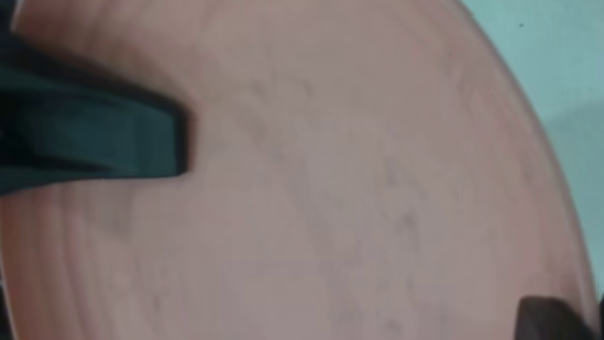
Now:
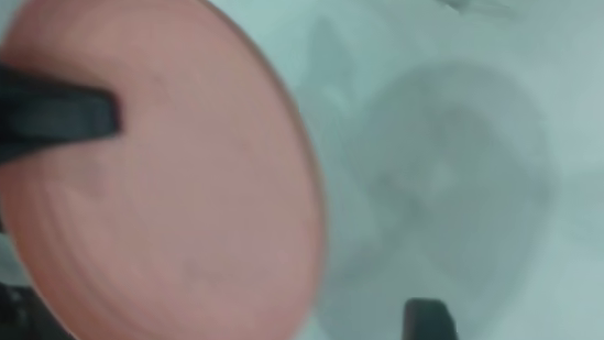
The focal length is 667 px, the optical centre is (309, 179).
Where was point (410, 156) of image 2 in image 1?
out of view
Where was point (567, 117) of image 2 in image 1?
out of view
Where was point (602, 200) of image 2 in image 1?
out of view
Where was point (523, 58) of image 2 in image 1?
out of view
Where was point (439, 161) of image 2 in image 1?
out of view
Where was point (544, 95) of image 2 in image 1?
out of view
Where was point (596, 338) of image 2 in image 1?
out of view
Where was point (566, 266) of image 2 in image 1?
out of view
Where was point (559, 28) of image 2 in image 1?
out of view
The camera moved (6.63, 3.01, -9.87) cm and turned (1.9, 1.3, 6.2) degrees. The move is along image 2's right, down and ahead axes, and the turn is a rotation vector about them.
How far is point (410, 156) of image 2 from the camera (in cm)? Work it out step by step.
Match in image 1: out of view, so can't triangulate
Estimated depth ≈ 39.4 cm
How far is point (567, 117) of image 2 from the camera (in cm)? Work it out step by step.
Match in image 1: out of view, so can't triangulate
Estimated depth ≈ 31.4 cm
